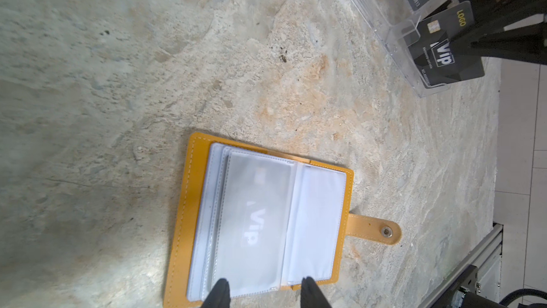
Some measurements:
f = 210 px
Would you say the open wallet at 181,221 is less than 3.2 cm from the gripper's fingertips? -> No.
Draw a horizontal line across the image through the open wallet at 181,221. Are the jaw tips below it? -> Yes.
